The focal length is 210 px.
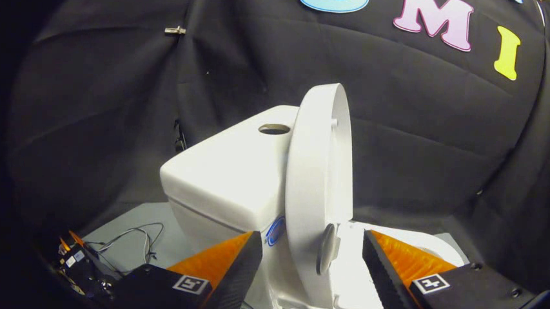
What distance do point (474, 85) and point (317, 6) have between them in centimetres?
76.2

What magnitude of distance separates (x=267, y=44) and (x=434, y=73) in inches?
27.16

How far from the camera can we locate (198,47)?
0.785m

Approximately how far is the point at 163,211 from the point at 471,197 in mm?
1807

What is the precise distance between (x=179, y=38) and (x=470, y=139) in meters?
1.461

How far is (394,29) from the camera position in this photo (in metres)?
0.538

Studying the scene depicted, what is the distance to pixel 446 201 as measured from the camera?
883mm

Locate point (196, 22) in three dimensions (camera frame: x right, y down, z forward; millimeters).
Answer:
(-404, -673, 710)

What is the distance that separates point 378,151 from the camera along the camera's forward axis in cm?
84.1

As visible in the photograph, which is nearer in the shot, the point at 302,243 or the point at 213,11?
the point at 302,243

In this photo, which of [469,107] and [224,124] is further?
[224,124]

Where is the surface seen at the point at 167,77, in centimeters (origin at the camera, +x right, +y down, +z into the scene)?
(-51.9, -38.6, 80.0)

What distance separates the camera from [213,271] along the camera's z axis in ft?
0.314

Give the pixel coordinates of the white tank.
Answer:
[226,179]

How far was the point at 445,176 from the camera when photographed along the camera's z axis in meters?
0.791

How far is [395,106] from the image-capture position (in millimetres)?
703

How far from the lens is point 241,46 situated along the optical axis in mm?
772

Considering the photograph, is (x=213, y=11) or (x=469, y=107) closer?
(x=469, y=107)
